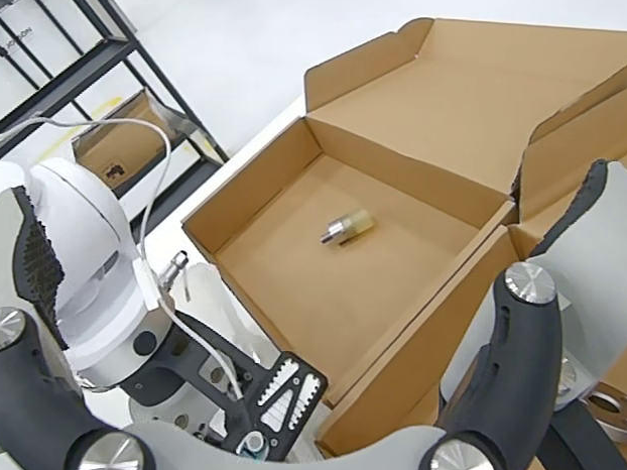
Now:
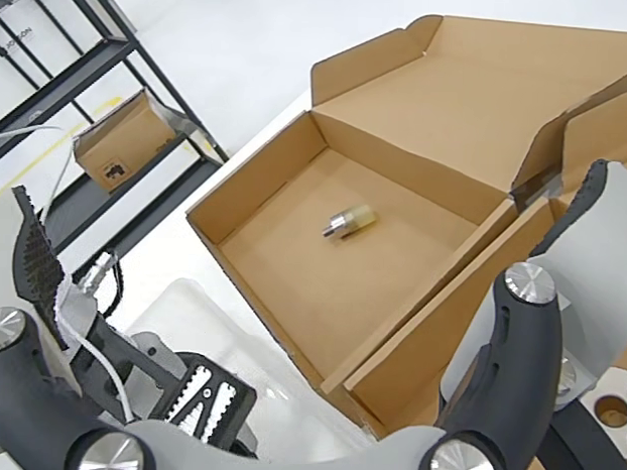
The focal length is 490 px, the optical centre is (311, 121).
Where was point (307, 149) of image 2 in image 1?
[303, 155]
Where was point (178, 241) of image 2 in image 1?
[178, 244]
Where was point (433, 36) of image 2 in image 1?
[425, 39]
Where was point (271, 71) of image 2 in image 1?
[271, 71]
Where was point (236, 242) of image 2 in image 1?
[233, 250]
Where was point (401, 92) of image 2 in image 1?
[400, 96]
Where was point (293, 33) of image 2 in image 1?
[293, 34]
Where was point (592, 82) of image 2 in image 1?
[590, 87]
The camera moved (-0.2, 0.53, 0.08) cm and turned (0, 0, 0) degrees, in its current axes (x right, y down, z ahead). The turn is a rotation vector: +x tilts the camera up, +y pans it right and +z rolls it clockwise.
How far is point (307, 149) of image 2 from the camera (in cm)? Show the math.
Match in image 1: (303, 155)
Lens distortion: small
With the camera's turn undone = (303, 155) rotated by (0, 0, 0) degrees = (303, 155)
Parallax in y = 155 - 149 = 6 px, too small to triangulate
Depth by eye ≈ 65.0 cm
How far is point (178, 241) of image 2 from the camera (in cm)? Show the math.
Match in image 1: (178, 244)
Lens distortion: small
With the camera's turn undone = (178, 244) rotated by (0, 0, 0) degrees = (178, 244)
Parallax in y = 244 - 241 = 3 px, too small to triangulate
Depth by eye ≈ 67.0 cm
